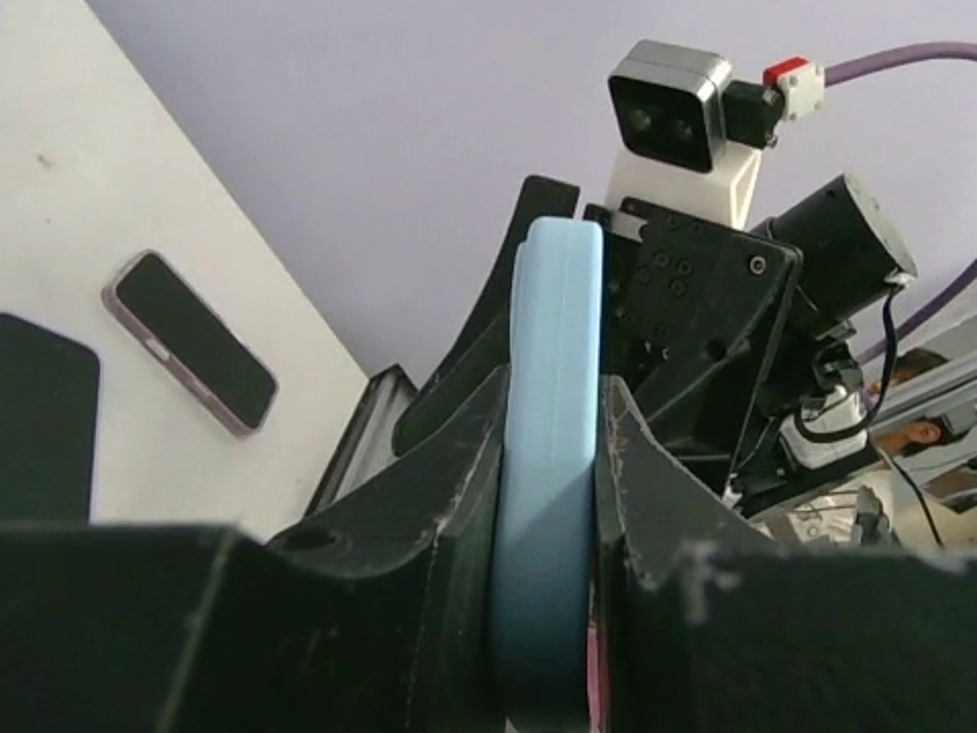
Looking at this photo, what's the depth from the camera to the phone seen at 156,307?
~57.2 centimeters
